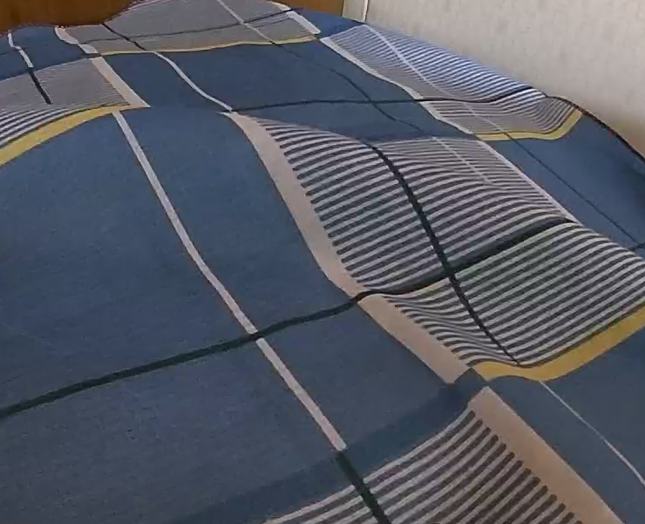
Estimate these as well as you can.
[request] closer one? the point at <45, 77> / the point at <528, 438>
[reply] the point at <528, 438>
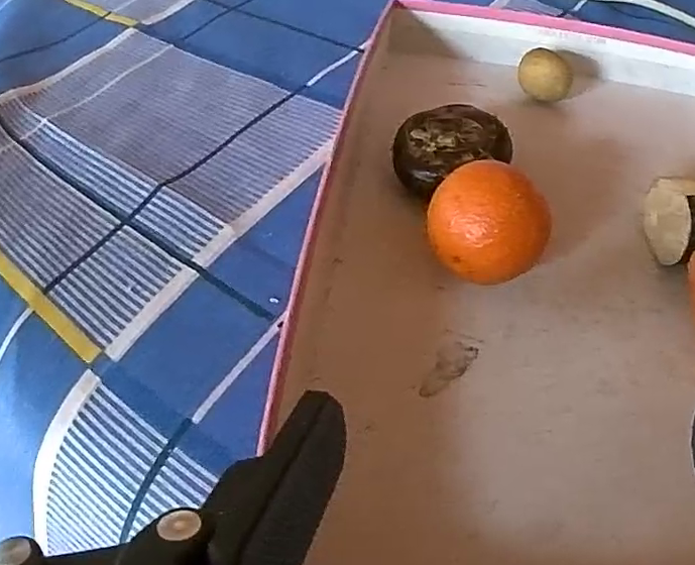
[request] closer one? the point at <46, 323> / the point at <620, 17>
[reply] the point at <46, 323>
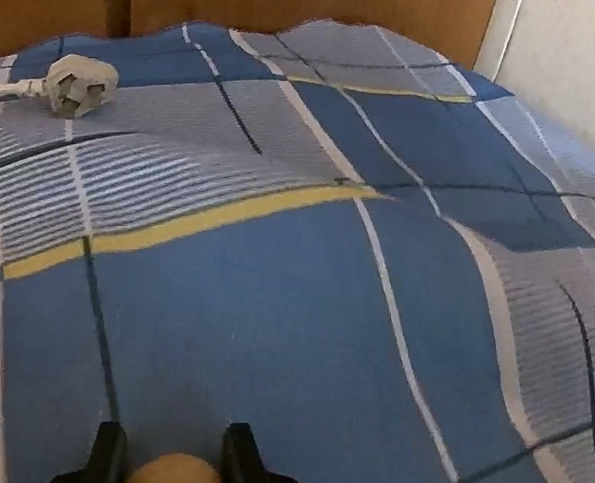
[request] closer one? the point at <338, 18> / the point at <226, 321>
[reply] the point at <226, 321>
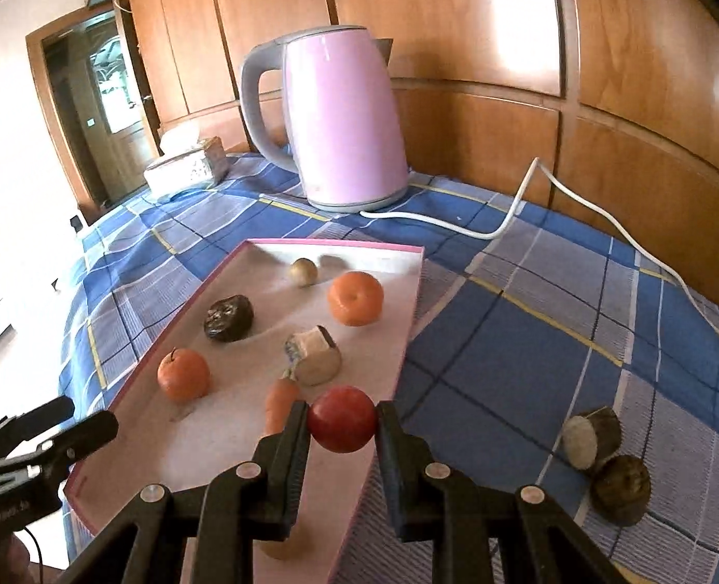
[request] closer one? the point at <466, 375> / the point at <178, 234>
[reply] the point at <466, 375>
